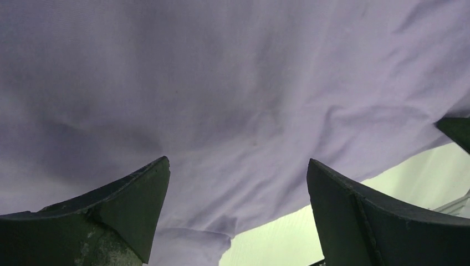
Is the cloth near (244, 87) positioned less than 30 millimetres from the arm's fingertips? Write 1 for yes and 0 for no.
0

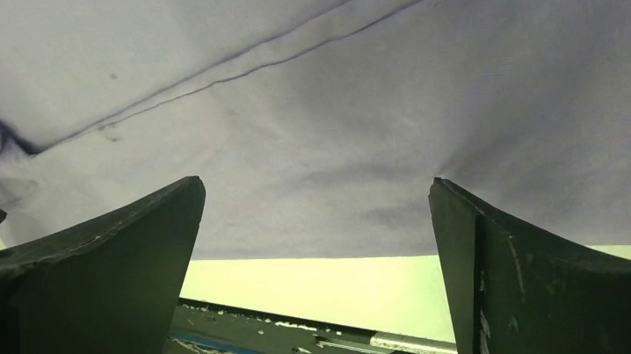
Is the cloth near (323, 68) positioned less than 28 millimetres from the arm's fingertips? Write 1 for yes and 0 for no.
0

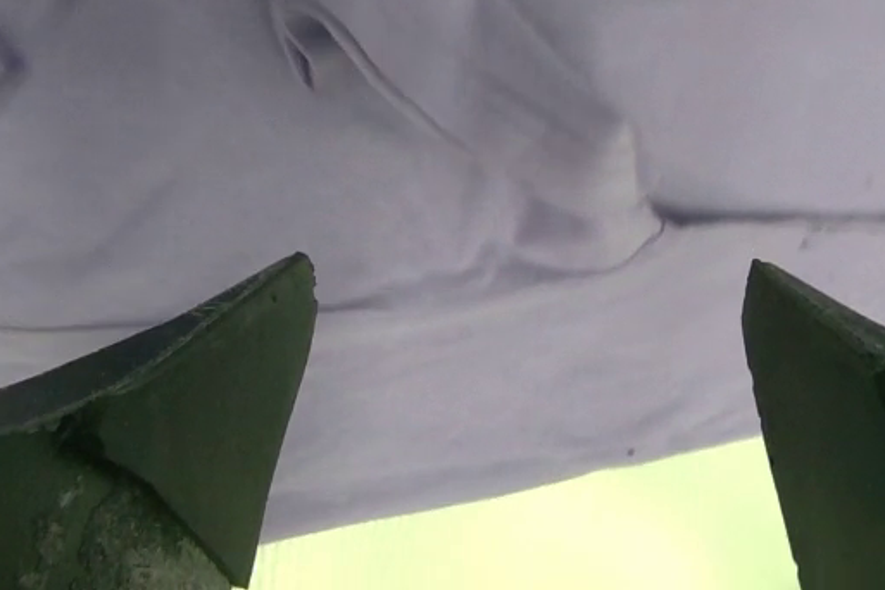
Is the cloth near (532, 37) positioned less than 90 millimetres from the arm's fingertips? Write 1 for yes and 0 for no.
0

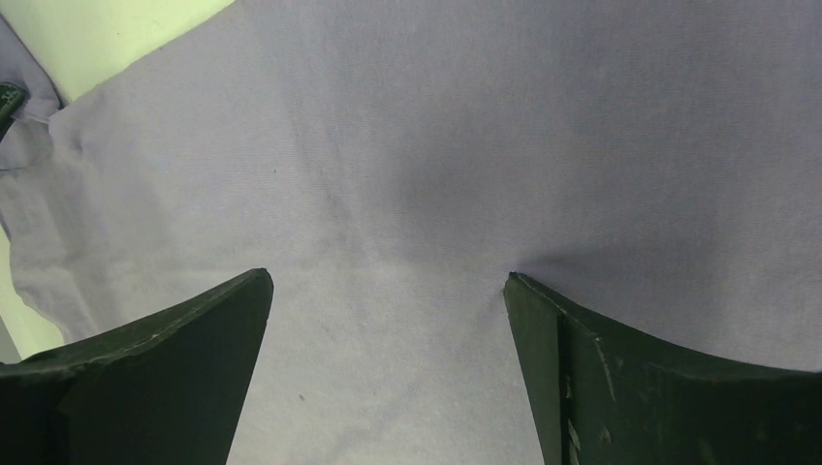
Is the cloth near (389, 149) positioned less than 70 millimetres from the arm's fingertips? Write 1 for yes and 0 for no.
1

